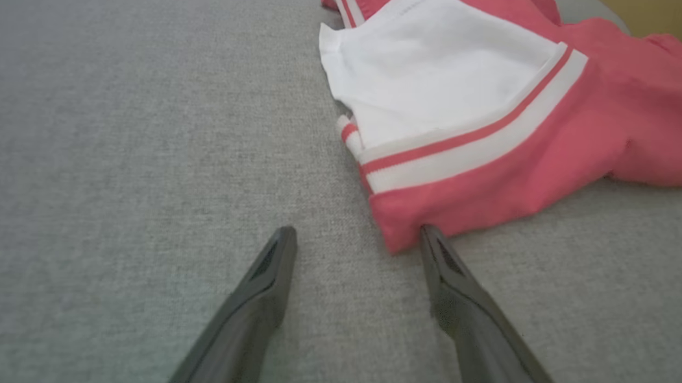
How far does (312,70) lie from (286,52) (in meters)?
0.02

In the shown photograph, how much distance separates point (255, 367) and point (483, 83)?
14.7 cm

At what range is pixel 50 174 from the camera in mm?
106

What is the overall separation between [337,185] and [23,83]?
0.463 feet

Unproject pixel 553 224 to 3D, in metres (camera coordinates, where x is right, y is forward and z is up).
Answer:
(0.085, 0.121, -0.013)

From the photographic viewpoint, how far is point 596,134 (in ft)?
0.43

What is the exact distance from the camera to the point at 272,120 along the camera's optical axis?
138 mm

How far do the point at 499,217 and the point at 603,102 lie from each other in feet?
0.34

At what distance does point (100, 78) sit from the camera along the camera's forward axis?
143 millimetres

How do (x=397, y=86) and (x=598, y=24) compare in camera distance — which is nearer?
(x=397, y=86)

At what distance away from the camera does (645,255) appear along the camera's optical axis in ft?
0.39

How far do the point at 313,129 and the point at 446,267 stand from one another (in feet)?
0.27

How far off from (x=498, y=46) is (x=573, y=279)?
0.12 metres

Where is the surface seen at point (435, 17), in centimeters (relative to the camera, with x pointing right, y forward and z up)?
(4.7, 16.1, 8.8)

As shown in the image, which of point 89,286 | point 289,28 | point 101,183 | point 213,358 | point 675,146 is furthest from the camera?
point 289,28

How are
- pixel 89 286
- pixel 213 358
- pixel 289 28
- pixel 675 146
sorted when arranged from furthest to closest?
pixel 289 28 > pixel 675 146 > pixel 89 286 > pixel 213 358

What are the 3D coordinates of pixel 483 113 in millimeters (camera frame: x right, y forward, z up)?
(61, 135, 34)

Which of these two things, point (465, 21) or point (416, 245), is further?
point (465, 21)

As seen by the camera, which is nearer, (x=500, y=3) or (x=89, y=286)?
(x=89, y=286)

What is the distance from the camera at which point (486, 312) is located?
0.07 m

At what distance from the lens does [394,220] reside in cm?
10.0

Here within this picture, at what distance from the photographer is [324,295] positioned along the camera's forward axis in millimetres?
92

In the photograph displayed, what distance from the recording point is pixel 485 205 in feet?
0.37
